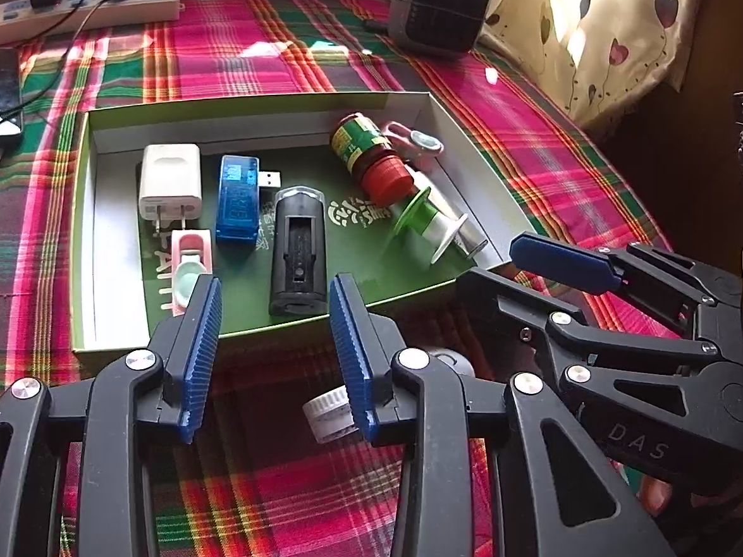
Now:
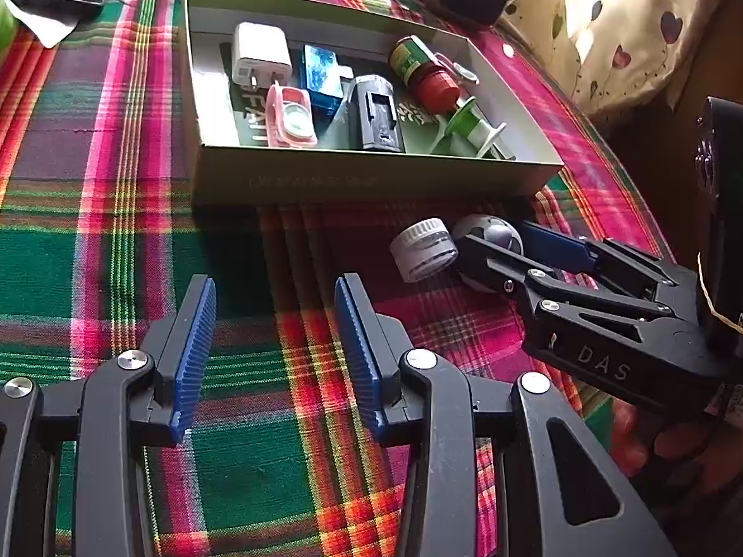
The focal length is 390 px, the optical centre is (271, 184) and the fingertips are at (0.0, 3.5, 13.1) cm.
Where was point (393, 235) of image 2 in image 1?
[307, 397]
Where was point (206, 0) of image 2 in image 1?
[114, 121]
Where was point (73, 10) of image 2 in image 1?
out of view
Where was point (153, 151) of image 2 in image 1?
[63, 317]
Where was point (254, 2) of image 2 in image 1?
[169, 112]
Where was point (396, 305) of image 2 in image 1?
[312, 464]
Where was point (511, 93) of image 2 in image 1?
[484, 154]
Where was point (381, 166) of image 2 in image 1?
[280, 333]
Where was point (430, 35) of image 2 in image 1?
[382, 101]
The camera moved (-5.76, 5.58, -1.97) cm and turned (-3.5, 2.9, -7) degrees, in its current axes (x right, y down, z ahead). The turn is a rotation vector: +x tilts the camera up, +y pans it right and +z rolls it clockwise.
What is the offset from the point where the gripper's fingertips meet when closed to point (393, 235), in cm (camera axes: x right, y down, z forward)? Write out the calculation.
Match in image 1: (307, 397)
Lens distortion: too large to triangulate
Estimated depth ~ 18.0 cm
Right of the camera ~ 5.9 cm
Down from the camera ~ 2.5 cm
Offset = (right, down, depth) - fingertips = (5.9, 2.5, 18.0) - (0.0, 3.5, 13.1) = (5.9, -1.0, 4.9) cm
If I closed now, would that point be between the fingertips? no
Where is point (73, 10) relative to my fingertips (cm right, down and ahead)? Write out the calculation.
Match in image 1: out of view, so can't triangulate
Estimated depth ~ 22.3 cm
Right of the camera ~ -13.6 cm
Down from the camera ~ -11.9 cm
Offset = (right, down, depth) - fingertips = (-13.6, -11.9, 22.3) - (0.0, 3.5, 13.1) = (-13.6, -15.4, 9.2) cm
If I closed now, would that point be between the fingertips? no
